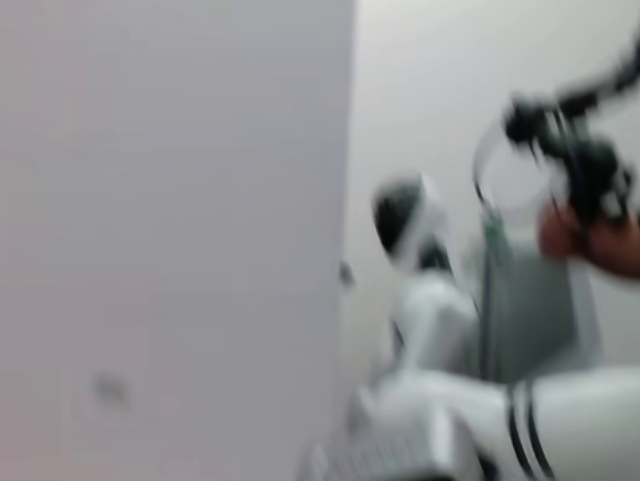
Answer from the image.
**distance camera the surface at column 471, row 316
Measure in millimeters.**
Approximately 2069 mm.

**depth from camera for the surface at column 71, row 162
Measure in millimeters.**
The camera is 755 mm from the surface at column 71, row 162.

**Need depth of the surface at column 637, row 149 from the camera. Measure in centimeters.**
I'd estimate 295.5 cm.

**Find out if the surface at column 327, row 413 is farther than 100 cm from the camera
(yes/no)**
No.

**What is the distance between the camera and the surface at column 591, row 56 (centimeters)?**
About 298.5 cm.

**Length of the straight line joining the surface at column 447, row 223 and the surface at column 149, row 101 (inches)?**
They're about 59.8 in apart.

